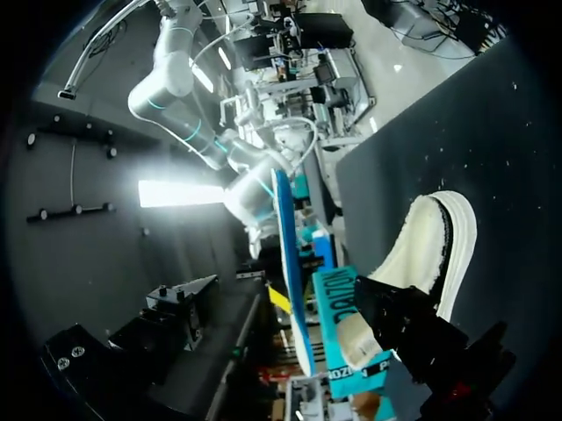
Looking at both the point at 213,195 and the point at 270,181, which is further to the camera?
the point at 213,195

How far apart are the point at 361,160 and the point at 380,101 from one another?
4.596 feet

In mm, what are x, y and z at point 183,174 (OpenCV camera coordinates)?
(-1973, -794, 3115)

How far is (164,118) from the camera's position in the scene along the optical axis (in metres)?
0.392

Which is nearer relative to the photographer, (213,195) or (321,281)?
(321,281)

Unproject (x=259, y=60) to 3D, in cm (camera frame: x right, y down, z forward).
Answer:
(-30.5, -178.0, 157.1)

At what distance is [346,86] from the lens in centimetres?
152.0

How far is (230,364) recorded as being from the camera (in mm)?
2671

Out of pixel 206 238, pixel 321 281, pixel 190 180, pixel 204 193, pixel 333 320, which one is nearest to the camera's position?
pixel 333 320

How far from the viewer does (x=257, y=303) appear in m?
4.984

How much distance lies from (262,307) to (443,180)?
5568 millimetres

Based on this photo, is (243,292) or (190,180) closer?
(190,180)

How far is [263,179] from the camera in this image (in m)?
0.393

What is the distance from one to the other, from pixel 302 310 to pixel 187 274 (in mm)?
3551

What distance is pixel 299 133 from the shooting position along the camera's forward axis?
15.018 feet

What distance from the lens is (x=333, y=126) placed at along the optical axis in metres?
2.946

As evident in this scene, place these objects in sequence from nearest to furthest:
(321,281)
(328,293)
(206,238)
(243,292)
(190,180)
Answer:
(328,293)
(321,281)
(190,180)
(206,238)
(243,292)

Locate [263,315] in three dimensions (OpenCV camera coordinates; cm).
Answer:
(-61.5, 278.7, 462.6)

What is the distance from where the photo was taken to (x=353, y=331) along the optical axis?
0.192 metres

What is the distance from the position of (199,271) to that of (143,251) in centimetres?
156.3

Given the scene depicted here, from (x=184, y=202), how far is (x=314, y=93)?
2.253 metres

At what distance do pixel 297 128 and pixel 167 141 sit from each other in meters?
3.177

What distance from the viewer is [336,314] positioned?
400 mm
